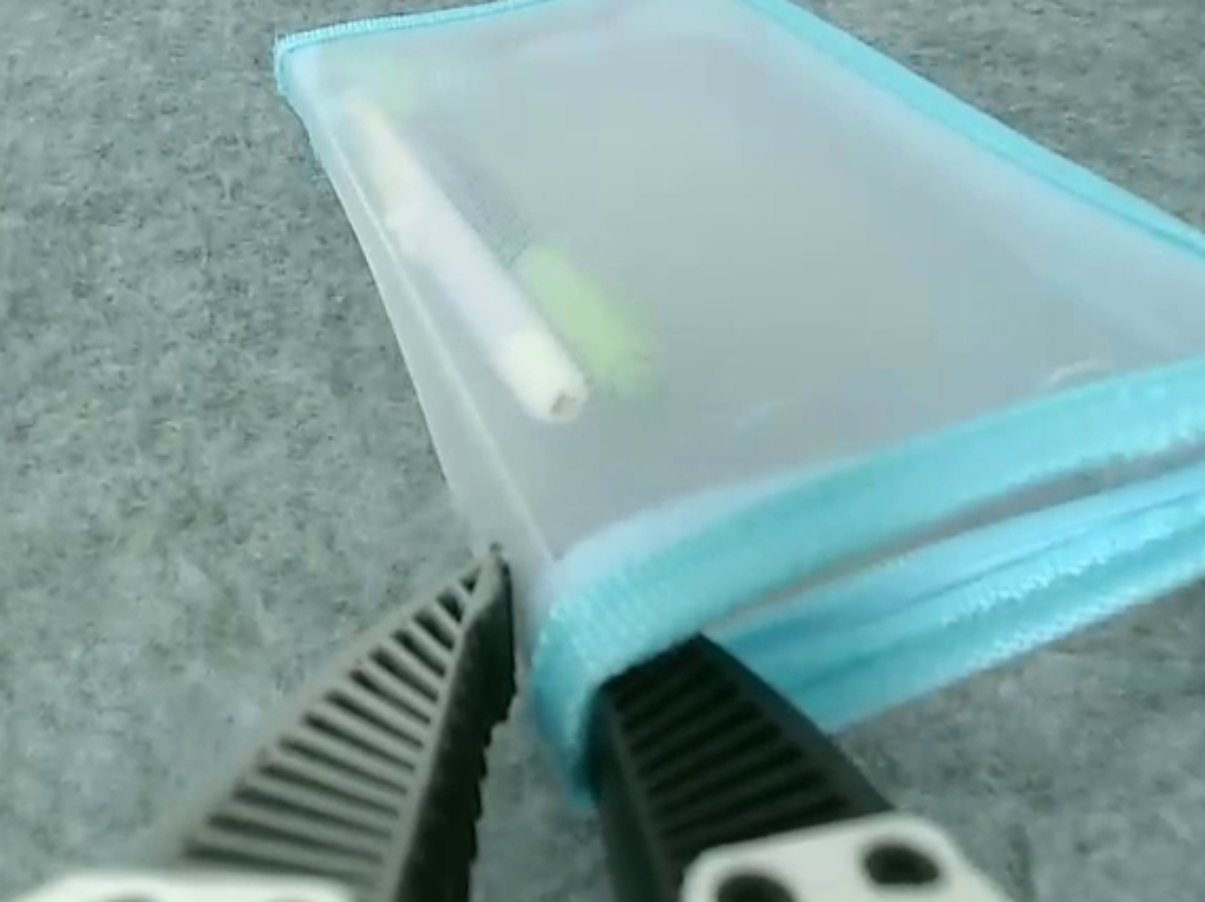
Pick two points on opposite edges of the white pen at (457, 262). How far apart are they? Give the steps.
True span ≈ 1.4 cm
Endpoints: (435, 280), (484, 242)
Span in pixels = √((484 - 435)² + (280 - 242)²) = 62 px
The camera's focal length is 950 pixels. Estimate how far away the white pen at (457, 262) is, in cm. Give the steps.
Depth = focal length · true span / span in pixels = 950 · 1.4 / 62 = 21.5 cm
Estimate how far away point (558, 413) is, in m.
0.181
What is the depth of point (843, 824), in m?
0.080
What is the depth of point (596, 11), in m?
0.259
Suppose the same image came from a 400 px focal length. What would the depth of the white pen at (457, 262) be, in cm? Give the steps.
Depth = focal length · true span / span in pixels = 400 · 1.4 / 62 = 9.0 cm
